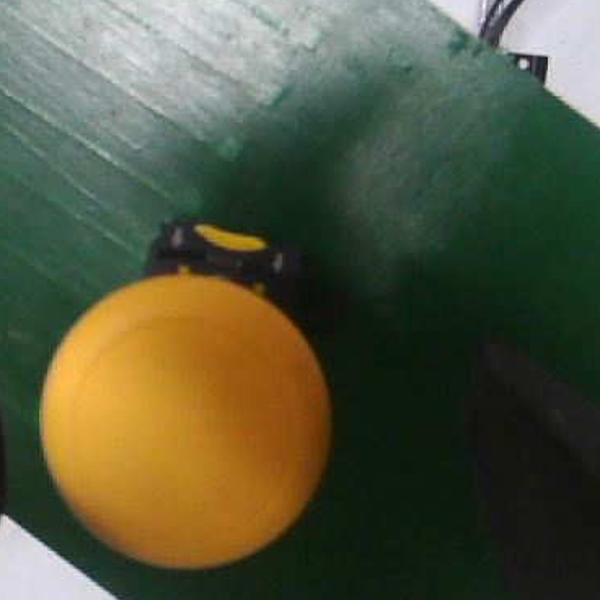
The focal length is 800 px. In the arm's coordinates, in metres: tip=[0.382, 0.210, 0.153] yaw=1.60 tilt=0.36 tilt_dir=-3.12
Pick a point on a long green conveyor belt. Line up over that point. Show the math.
Long green conveyor belt: at (7, 46)
Spot straight below the gripper: (245, 415)
Gap right in the image ≈ -0.050 m
Gap up in the image ≈ 0.066 m
Image right, in the arm's axes = (cos(yaw), sin(yaw)) = (cos(1.60), sin(1.60)) = (-0.029, 1.000)
Image up, in the arm's axes = (-sin(yaw), cos(yaw)) = (-1.000, -0.029)
Move = gap right × image right + gap up × image up = -0.050 × (-0.029, 1.000) + 0.066 × (-1.000, -0.029) = (-0.065, -0.052) m
Goal = tip + move = (0.382, 0.210) + (-0.065, -0.052) = (0.317, 0.158) m
Distance to move = √((-0.065)² + (-0.052)²) = 0.083 m
Lined up before moving (within 0.02 m)? 0.083 ≥ 0.02, so no
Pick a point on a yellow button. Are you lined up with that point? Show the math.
Yellow button: at (188, 413)
Spot straight below the gripper: (245, 415)
Gap right in the image ≈ -0.008 m
Gap up in the image ≈ 0.003 m
Image right, in the arm's axes = (cos(yaw), sin(yaw)) = (cos(1.60), sin(1.60)) = (-0.029, 1.000)
Image up, in the arm's axes = (-sin(yaw), cos(yaw)) = (-1.000, -0.029)
Move = gap right × image right + gap up × image up = -0.008 × (-0.029, 1.000) + 0.003 × (-1.000, -0.029) = (-0.003, -0.008) m
Goal = tip + move = (0.382, 0.210) + (-0.003, -0.008) = (0.379, 0.202) m
Distance to move = √((-0.003)² + (-0.008)²) = 0.009 m
Lined up (within 0.02 m)? 0.009 < 0.02, so yes
